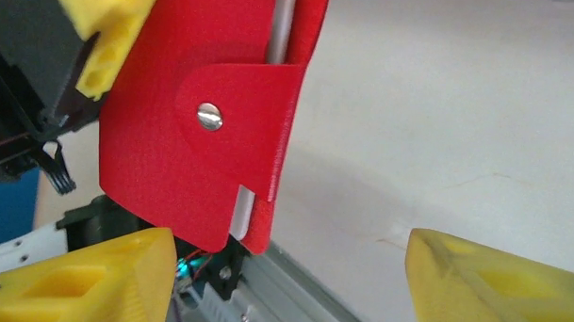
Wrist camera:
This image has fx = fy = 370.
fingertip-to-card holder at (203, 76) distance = 6.3cm
